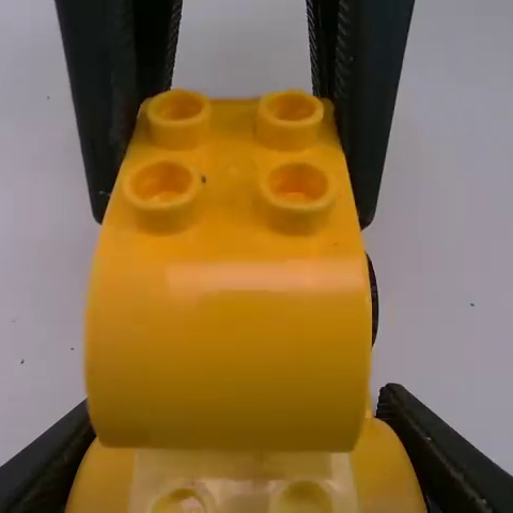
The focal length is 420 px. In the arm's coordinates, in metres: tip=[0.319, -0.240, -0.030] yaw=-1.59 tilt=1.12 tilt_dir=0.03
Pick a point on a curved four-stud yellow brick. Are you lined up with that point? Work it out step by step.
Curved four-stud yellow brick: at (230, 341)
Going straight down, the gripper lands at: (246, 412)
Error right in the picture ≈ 0.003 m
Error up in the picture ≈ -0.010 m (measured in the arm's xy plane; from this camera angle, the point appears above the landing spot)
Picture right, in the arm's axes = (cos(yaw), sin(yaw)) = (cos(-1.59), sin(-1.59)) = (-0.019, -1.000)
Picture up, in the arm's axes = (-sin(yaw), cos(yaw)) = (1.000, -0.019)
Move = error right × picture right + error up × picture up = 0.003 × (-0.019, -1.000) + (-0.010) × (1.000, -0.019) = (-0.010, -0.003) m
Target = tip + move = (0.319, -0.240) + (-0.010, -0.003) = (0.309, -0.243) m
Distance to move = √((-0.010)² + (-0.003)²) = 0.010 m
Lined up (within 0.02 m)? 0.010 < 0.02, so yes
